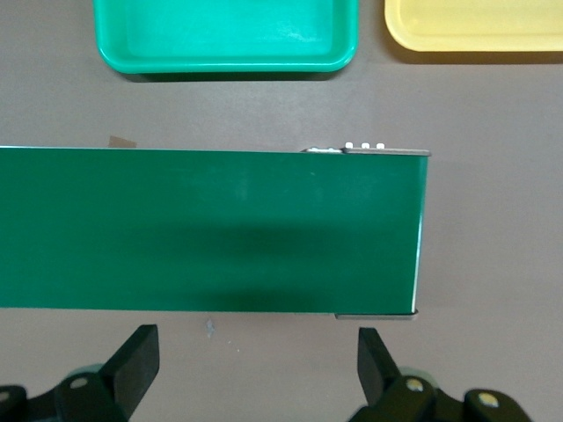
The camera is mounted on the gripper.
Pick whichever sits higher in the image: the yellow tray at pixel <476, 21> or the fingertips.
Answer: the yellow tray at pixel <476, 21>
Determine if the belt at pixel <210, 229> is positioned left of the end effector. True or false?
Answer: true
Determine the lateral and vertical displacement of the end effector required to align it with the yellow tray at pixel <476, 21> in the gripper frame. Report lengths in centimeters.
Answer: right: 21.1 centimeters and up: 23.4 centimeters
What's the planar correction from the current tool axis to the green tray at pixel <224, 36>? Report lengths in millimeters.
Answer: left: 48 millimeters and up: 218 millimeters
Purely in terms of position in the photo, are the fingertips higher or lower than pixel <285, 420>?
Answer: higher
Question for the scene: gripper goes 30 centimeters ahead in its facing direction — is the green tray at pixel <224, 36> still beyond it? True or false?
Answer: false
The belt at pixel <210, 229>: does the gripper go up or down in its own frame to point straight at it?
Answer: up
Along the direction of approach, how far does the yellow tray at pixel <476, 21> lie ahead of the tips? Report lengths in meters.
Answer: around 0.210 meters
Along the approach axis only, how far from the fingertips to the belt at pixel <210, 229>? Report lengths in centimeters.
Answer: around 14.7 centimeters
